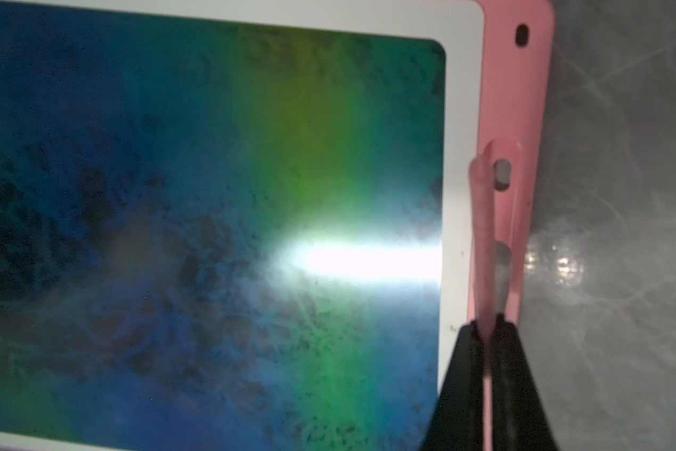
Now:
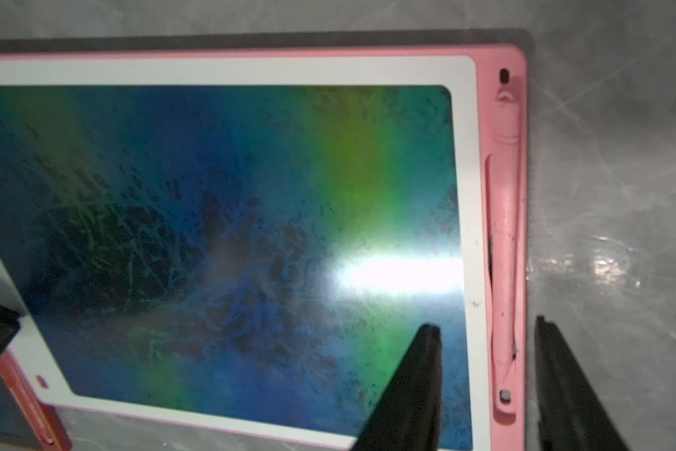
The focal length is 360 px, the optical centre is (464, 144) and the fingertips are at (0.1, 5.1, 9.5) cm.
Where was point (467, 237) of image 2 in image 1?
[450, 246]
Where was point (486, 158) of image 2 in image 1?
[486, 146]
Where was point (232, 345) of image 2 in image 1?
[126, 364]
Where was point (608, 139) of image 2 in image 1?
[645, 132]
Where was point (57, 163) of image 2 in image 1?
out of view
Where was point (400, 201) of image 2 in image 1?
[364, 194]
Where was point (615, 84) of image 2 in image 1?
[665, 60]
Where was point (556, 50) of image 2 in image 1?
[593, 7]
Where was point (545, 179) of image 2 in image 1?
[558, 177]
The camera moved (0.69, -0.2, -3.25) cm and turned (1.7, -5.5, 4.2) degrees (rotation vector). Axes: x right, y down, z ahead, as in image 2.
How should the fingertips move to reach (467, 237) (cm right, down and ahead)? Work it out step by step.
Same point in image 1: (450, 246)
Lens distortion: small
Corrected for the turn = (450, 246) rotated by (-1.7, 5.5, -4.2) degrees = (493, 257)
Shift in x = 493 − 467 = 26 px
Pixels from centre = 493 − 464 = 29 px
Depth = (focal length × move right − pixels from centre × move ahead) / shift = (360 × 0.69 − 29 × (-3.25)) / 26 = (248.4 − (-94.25)) / 26 = 342.65 / 26 = 13.2 cm
Right of the camera ≈ 0.1 cm
Down from the camera ≈ 3.2 cm
Offset = (right, down, depth) − fingertips = (0.1, 3.2, 13.2) − (0.1, 5.1, 9.5) = (0.0, -1.9, 3.7) cm
Between the fingers? no
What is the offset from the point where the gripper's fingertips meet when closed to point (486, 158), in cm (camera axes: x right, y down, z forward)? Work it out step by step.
Same point in image 1: (486, 146)
Lens distortion: small
Corrected for the turn = (486, 146) rotated by (-1.7, 5.5, -4.2) degrees = (521, 154)
Shift in x = 521 − 486 = 35 px
Pixels from centre = 521 − 464 = 57 px
Depth = (focal length × move right − pixels from centre × move ahead) / shift = (360 × 0.69 − 57 × (-3.25)) / 35 = (248.4 − (-185.25)) / 35 = 433.65 / 35 = 12.4 cm
Right of the camera = (x − centre x) × depth / focal length = (486 − 464) × 12.4 / 360 = 0.8 cm
Down from the camera = (y − centre y) × depth / focal length = (158 − 144) × 12.4 / 360 = 0.5 cm
Offset = (right, down, depth) − fingertips = (0.8, 0.5, 12.4) − (0.1, 5.1, 9.5) = (0.7, -4.6, 2.9) cm
Between the fingers? no
